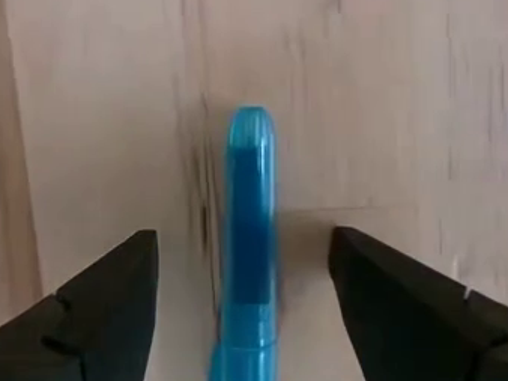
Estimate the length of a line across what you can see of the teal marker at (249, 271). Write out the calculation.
Physical span ≈ 1.1 cm
Endpoints: (221, 270), (277, 272)
Apparent span = √((277 - 221)² + (272 - 270)²) = 56 px
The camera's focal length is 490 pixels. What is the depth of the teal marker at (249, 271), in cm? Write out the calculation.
Distance from the camera = focal length × physical span / apparent span = 490 × 1.1 / 56 = 9.6 cm
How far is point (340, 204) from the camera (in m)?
0.10
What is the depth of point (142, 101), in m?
0.10
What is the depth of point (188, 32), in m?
0.09
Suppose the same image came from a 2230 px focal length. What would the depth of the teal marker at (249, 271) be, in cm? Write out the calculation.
Distance from the camera = focal length × physical span / apparent span = 2230 × 1.1 / 56 = 43.8 cm
